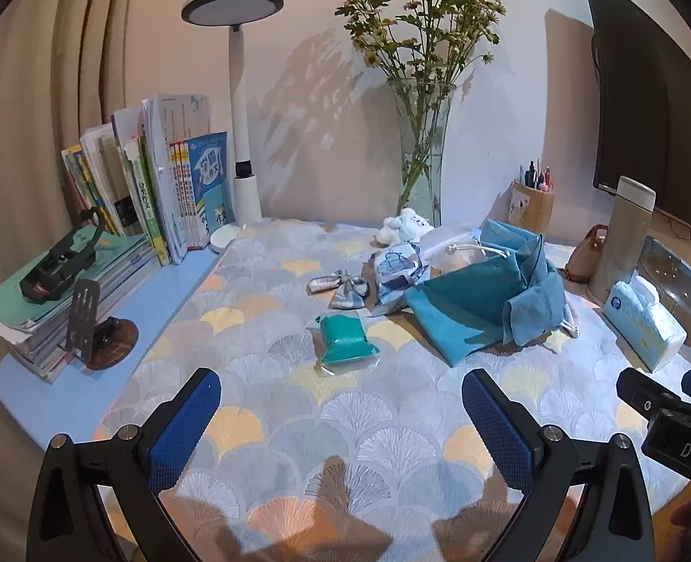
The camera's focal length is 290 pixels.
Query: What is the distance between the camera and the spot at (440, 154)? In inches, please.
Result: 17.9 in
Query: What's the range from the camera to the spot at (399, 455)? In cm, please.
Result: 17.7 cm
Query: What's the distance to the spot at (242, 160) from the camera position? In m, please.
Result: 0.482 m
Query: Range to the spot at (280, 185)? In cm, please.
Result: 56.9 cm
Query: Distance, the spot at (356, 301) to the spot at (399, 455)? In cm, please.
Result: 18.2 cm
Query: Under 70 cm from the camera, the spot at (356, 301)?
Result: yep
